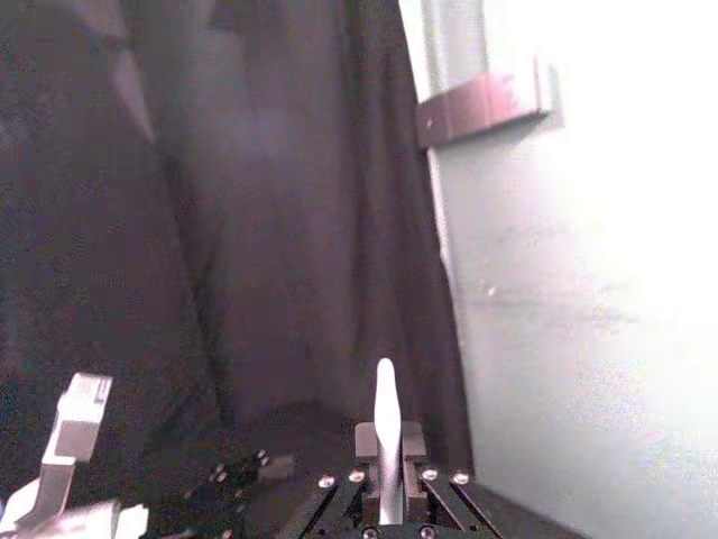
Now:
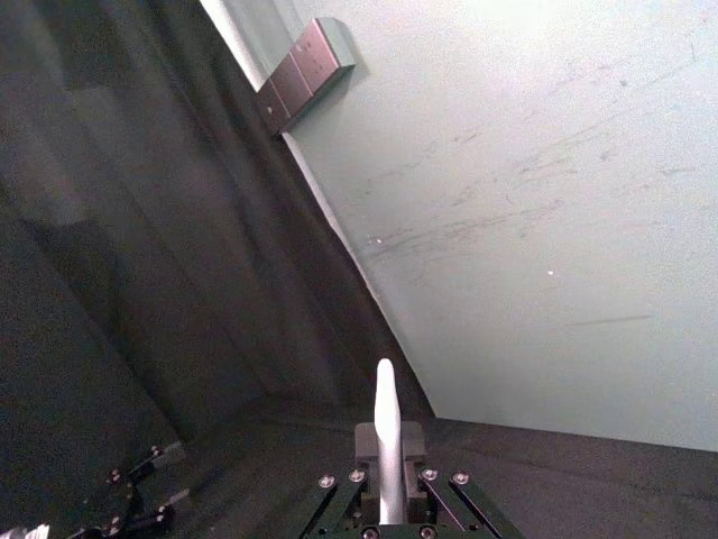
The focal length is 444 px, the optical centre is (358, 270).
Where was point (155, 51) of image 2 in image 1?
[340, 24]
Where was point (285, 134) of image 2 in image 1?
[432, 151]
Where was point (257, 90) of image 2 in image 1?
[421, 101]
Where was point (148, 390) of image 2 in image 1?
[211, 357]
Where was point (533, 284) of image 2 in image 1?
[657, 400]
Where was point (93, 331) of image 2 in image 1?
[183, 280]
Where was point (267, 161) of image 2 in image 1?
[405, 170]
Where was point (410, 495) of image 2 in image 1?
on the gripper
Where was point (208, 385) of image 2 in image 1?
[267, 372]
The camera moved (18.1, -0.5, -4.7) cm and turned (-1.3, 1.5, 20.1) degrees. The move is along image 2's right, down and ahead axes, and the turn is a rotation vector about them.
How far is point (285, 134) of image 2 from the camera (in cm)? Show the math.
In image 1: (432, 151)
Lens distortion: small
Without the rotation = (432, 151) rotated by (1.3, -1.5, -20.1) degrees = (374, 124)
Shift in x = 374 - 285 = 89 px
Pixels from centre = 374 - 358 = 16 px
Depth = (focal length × move right - pixels from centre × move ahead) / shift = (444 × 18.1 - 16 × (-4.7)) / 89 = (8036.4 - (-75.2)) / 89 = 8111.6 / 89 = 91.1 cm
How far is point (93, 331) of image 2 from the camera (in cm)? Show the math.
In image 1: (183, 280)
Lens distortion: small
Without the rotation = (183, 280) rotated by (1.3, -1.5, -20.1) degrees = (183, 332)
Shift in x = 183 - 93 = 90 px
Pixels from centre = 183 - 358 = -175 px
Depth = (focal length × move right - pixels from centre × move ahead) / shift = (444 × 18.1 - (-175) × (-4.7)) / 90 = (8036.4 - 822.5) / 90 = 7213.9 / 90 = 80.2 cm
